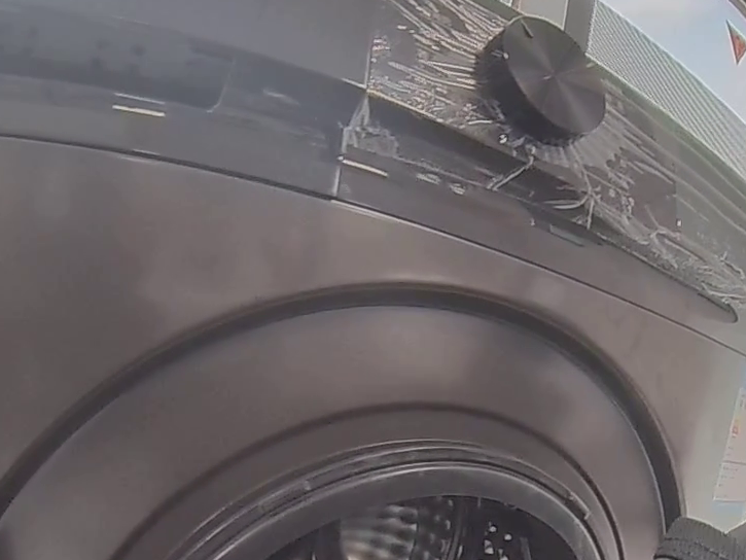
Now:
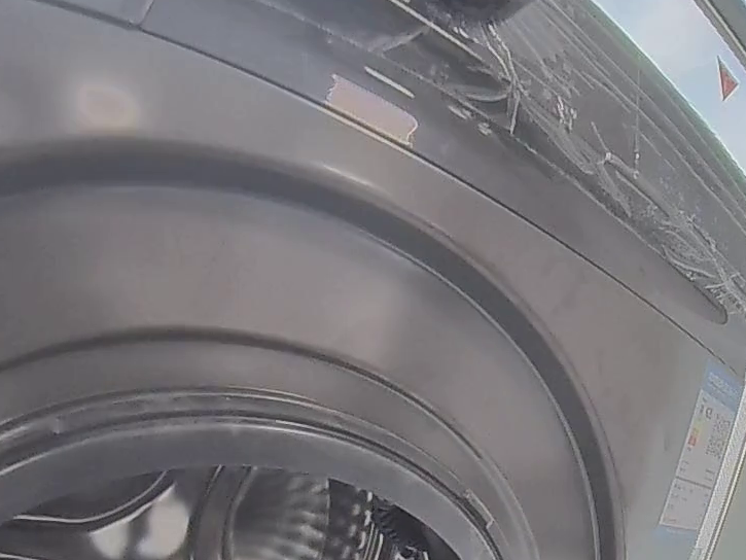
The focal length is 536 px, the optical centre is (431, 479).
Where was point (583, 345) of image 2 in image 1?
[646, 374]
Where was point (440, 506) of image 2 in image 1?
[553, 507]
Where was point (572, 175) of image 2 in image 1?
[632, 249]
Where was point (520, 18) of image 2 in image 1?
[588, 135]
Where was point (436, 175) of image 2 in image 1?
[539, 272]
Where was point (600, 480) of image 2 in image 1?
[663, 472]
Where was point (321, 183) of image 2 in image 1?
[464, 294]
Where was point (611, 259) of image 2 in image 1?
[663, 304]
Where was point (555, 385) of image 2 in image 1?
[627, 407]
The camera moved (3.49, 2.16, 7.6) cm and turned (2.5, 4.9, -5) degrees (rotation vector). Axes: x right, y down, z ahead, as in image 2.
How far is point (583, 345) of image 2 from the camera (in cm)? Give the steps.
In image 1: (646, 374)
Lens distortion: too large to triangulate
Depth ≈ 22.9 cm
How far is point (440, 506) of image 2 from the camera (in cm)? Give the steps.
In image 1: (553, 507)
Lens distortion: small
Without the rotation = (553, 507) rotated by (-2.5, -4.9, 5) degrees = (502, 538)
Disparity in x = 502 - 440 = 62 px
Pixels from centre = 502 - 431 = 71 px
Depth = (focal length · move right - pixels from centre · move ahead) / disparity = (536 · 3.49 - 71 · 7.6) / 62 = (1870.64 - 539.6) / 62 = 1331.04 / 62 = 21.5 cm
